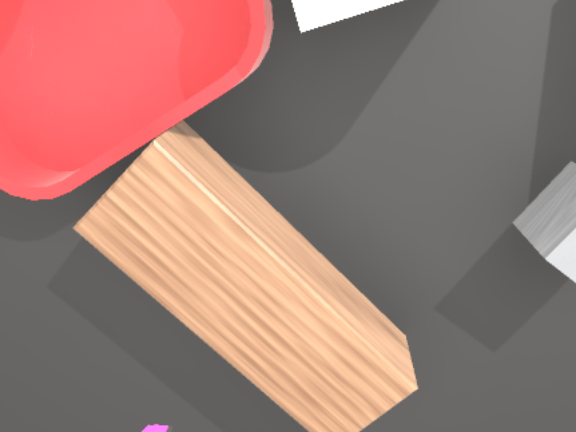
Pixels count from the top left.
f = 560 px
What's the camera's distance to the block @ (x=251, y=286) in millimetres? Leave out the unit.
216
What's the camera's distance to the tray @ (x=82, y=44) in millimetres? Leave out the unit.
232
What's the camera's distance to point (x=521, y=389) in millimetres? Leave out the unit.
273
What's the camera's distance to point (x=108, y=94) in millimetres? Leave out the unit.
237
